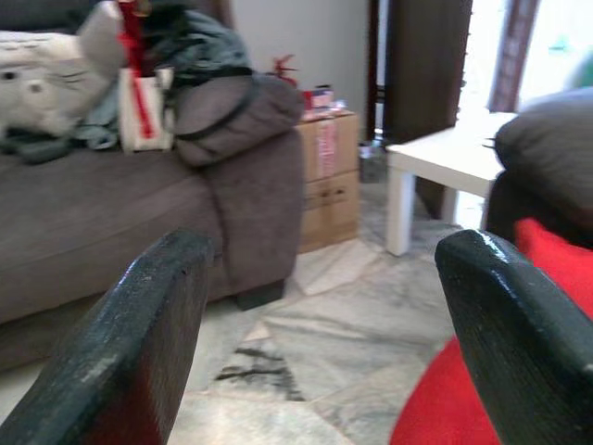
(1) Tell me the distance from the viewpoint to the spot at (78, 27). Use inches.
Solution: 37.2 inches
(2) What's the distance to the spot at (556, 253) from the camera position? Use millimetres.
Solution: 424 millimetres
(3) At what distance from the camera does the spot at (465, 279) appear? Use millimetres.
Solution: 83 millimetres
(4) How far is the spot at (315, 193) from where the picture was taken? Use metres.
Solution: 1.158 metres
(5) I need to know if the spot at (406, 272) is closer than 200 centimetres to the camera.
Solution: yes
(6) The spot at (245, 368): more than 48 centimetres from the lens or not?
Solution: yes
